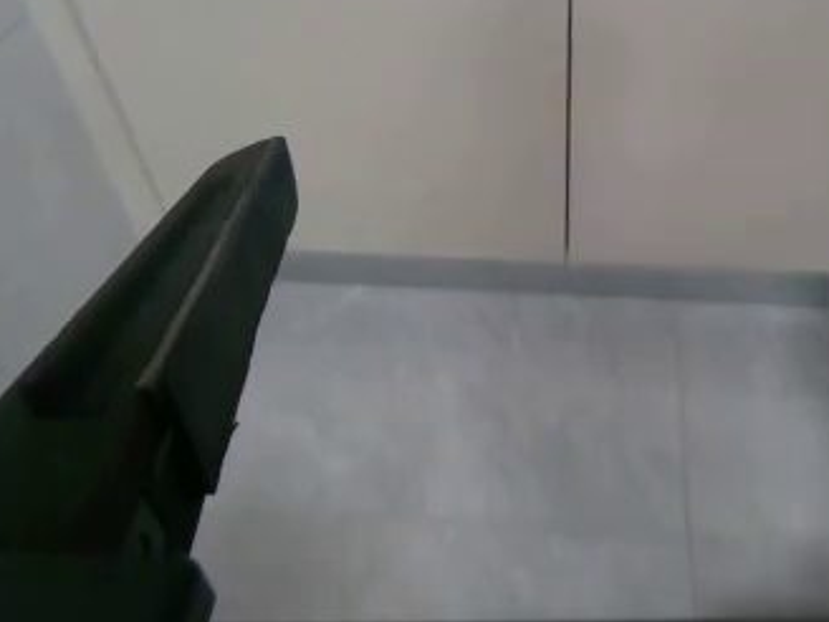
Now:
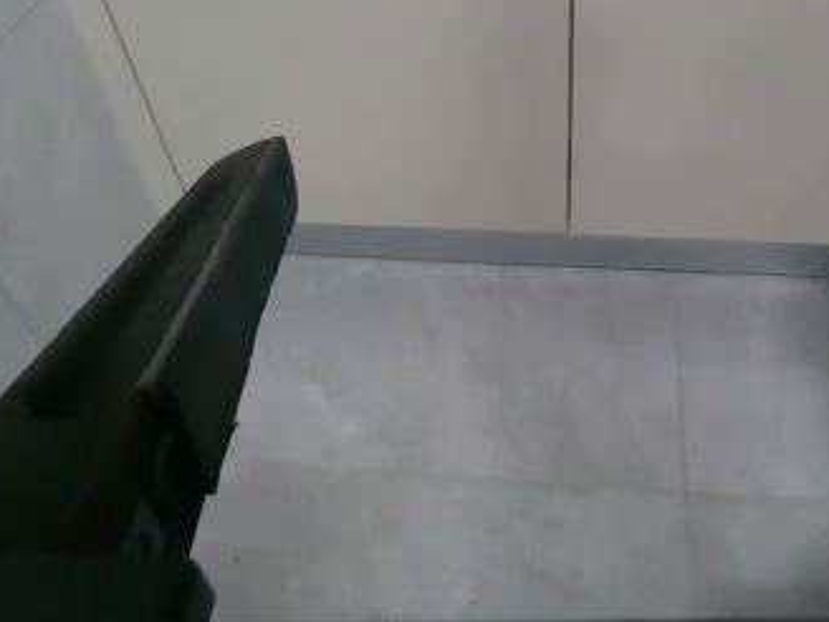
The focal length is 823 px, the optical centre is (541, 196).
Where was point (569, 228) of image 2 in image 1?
[567, 257]
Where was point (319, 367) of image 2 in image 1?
[309, 400]
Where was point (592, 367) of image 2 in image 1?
[591, 400]
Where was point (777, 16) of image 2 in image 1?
[785, 42]
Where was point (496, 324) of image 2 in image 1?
[492, 354]
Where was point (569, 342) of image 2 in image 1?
[568, 373]
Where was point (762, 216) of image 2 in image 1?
[767, 244]
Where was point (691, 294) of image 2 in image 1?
[693, 322]
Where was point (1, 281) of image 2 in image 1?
out of view
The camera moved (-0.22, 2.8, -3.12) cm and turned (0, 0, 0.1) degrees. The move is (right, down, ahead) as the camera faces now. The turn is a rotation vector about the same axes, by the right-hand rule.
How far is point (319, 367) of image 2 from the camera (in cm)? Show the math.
Same point in image 1: (309, 400)
Lens distortion: small
Without the rotation = (309, 400) rotated by (0, 0, -0.1) degrees = (309, 400)
Parallax in y = 400 - 367 = 33 px
Pixels from centre = 400 - 196 = 204 px
Depth = (focal length * move down - pixels from centre * move ahead) / parallax = (823 * 2.8 - 204 * (-3.12)) / 33 = (2304.4 - (-636.48)) / 33 = 2940.88 / 33 = 89.1 cm
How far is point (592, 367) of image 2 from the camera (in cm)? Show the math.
Same point in image 1: (591, 400)
Lens distortion: small
Without the rotation = (591, 400) rotated by (0, 0, -0.1) degrees = (591, 400)
Parallax in y = 400 - 367 = 33 px
Pixels from centre = 400 - 196 = 204 px
Depth = (focal length * move down - pixels from centre * move ahead) / parallax = (823 * 2.8 - 204 * (-3.12)) / 33 = (2304.4 - (-636.48)) / 33 = 2940.88 / 33 = 89.1 cm
